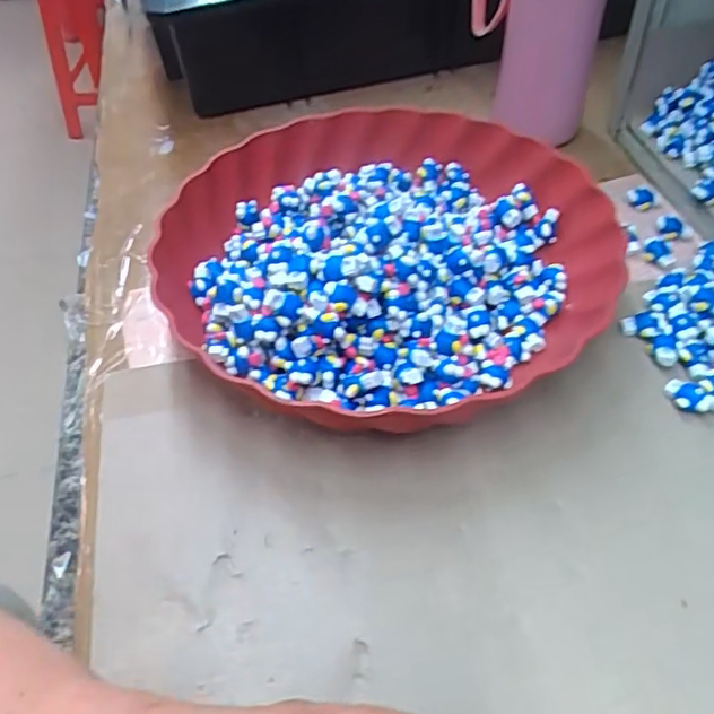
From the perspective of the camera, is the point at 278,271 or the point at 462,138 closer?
the point at 278,271

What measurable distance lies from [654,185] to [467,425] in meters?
0.251

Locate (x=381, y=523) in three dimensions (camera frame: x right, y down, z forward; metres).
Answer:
(0.011, 0.074, 0.303)

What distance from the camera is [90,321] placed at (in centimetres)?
40.1

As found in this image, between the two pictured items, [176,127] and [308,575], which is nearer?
[308,575]

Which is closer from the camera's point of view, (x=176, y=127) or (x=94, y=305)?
(x=94, y=305)

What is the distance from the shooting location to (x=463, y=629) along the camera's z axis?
0.891ft

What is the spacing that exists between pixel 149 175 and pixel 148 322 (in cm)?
15.9

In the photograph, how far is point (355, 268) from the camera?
1.092 feet

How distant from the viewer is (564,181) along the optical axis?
0.410 metres

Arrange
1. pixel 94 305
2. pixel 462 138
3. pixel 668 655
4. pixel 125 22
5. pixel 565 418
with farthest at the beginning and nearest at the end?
pixel 125 22, pixel 462 138, pixel 94 305, pixel 565 418, pixel 668 655

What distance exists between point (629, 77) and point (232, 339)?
0.343 meters

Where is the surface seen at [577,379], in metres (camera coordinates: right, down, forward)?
(0.117, 0.012, 0.363)

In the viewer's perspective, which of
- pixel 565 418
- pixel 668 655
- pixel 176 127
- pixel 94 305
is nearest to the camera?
pixel 668 655

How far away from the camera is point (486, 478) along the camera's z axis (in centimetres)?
31.3

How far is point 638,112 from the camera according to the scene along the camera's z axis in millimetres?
492

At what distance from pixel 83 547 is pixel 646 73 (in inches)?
18.02

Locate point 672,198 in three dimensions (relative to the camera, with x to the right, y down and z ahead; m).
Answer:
(0.209, -0.105, 0.454)

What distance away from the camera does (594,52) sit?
1.557 feet

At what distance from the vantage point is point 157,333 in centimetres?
38.2

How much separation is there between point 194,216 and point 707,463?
0.342 meters

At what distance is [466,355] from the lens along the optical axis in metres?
0.343

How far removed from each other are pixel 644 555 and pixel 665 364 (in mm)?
109
